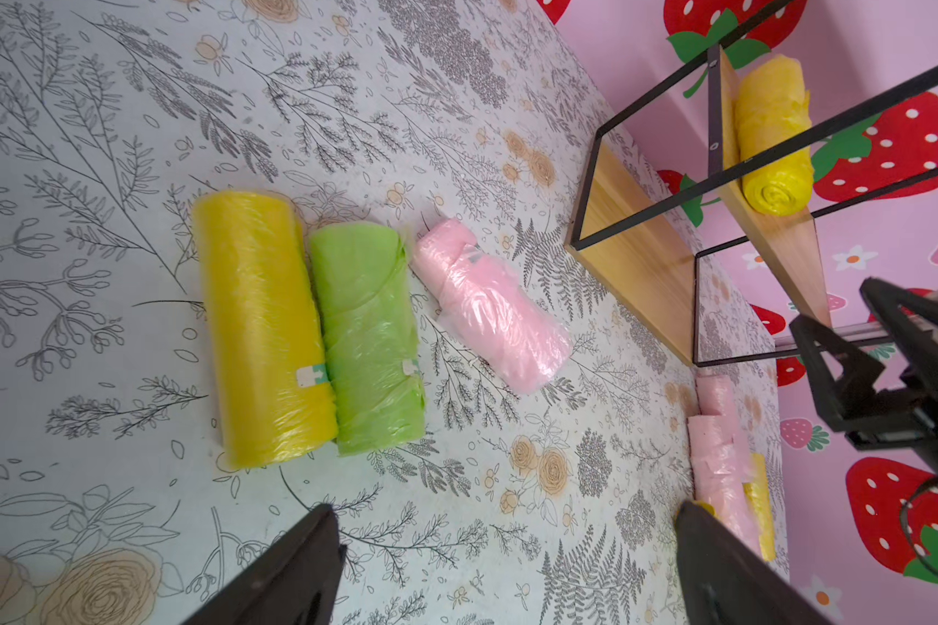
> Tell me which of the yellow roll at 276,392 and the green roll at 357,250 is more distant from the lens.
the green roll
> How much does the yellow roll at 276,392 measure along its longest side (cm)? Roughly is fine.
roughly 13 centimetres
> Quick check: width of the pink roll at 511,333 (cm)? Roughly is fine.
roughly 7 centimetres
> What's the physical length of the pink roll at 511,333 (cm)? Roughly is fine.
roughly 15 centimetres
